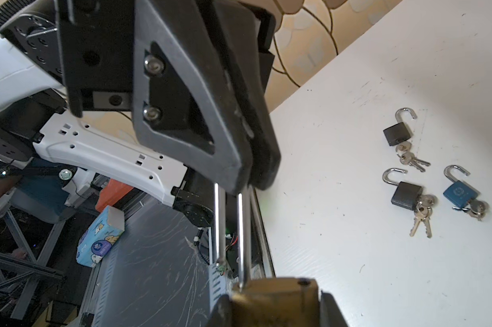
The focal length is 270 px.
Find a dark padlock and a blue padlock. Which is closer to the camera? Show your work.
Dark padlock: pixel (406, 195), depth ≈ 34.8 cm
Blue padlock: pixel (459, 193), depth ≈ 31.4 cm
Compare the depths: 31.4 < 34.8
Closer to the camera: blue padlock
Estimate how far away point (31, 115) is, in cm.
35.8
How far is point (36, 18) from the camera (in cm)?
19.6
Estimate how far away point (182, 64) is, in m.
0.10
